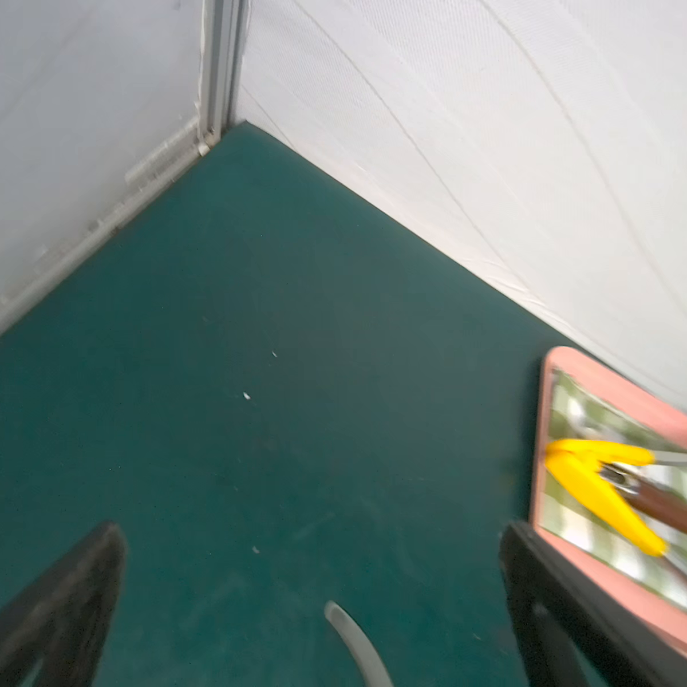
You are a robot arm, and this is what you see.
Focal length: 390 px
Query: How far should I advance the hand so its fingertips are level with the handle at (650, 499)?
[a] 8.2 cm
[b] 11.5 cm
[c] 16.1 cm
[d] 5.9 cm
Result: c
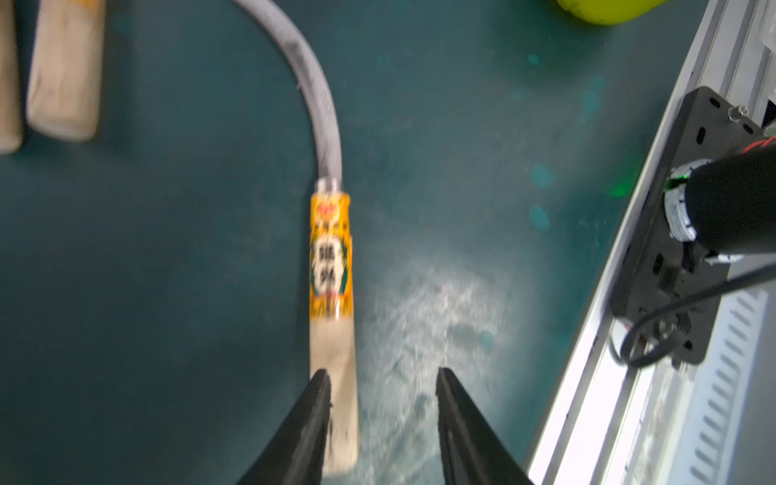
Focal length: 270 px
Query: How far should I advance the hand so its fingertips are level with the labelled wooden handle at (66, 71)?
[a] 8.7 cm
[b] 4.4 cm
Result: a
